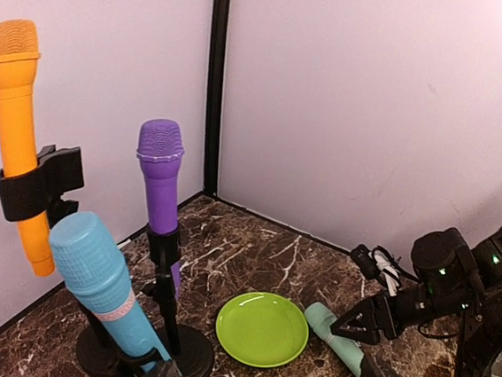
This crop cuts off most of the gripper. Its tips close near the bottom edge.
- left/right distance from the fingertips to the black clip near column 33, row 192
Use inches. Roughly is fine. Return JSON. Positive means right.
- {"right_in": -8}
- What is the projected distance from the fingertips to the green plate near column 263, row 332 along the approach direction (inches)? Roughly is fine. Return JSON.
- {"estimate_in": 12}
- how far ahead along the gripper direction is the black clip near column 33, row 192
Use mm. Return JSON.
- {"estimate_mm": 131}
